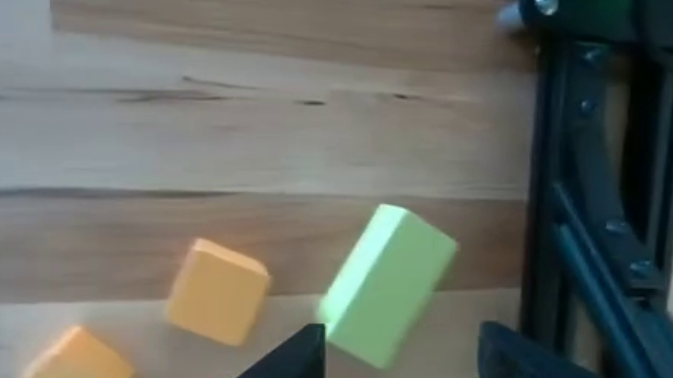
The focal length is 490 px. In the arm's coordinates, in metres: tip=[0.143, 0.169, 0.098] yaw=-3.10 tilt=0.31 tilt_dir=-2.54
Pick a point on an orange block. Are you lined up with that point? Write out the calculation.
Orange block: pixel (223, 281)
Where the gripper would land: (321, 252)
Offset right in the image: about -0.042 m
Offset up in the image: about -0.004 m
Image right, in the arm's axes = (cos(yaw), sin(yaw)) = (cos(-3.10), sin(-3.10)) = (-0.999, -0.042)
Image up, in the arm's axes = (-sin(yaw), cos(yaw)) = (0.042, -0.999)
Move = offset right * image right + offset up * image up = -0.042 * (-0.999, -0.042) + (-0.004) * (0.042, -0.999) = (0.042, 0.006) m
Target = tip + move = (0.143, 0.169) + (0.042, 0.006) = (0.185, 0.175) m
Distance to move = sqrt(0.042^2 + 0.006^2) = 0.042 m
Lined up (within 0.02 m)? 0.042 >= 0.02, so no
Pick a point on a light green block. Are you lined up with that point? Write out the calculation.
Light green block: pixel (398, 262)
Where the gripper would land: (321, 252)
Offset right in the image: about 0.026 m
Offset up in the image: about 0.000 m
Image right, in the arm's axes = (cos(yaw), sin(yaw)) = (cos(-3.10), sin(-3.10)) = (-0.999, -0.042)
Image up, in the arm's axes = (-sin(yaw), cos(yaw)) = (0.042, -0.999)
Move = offset right * image right + offset up * image up = 0.026 * (-0.999, -0.042) + 0.000 * (0.042, -0.999) = (-0.026, -0.001) m
Target = tip + move = (0.143, 0.169) + (-0.026, -0.001) = (0.117, 0.168) m
Distance to move = sqrt((-0.026)^2 + (-0.001)^2) = 0.026 m
Lined up (within 0.02 m)? 0.026 >= 0.02, so no
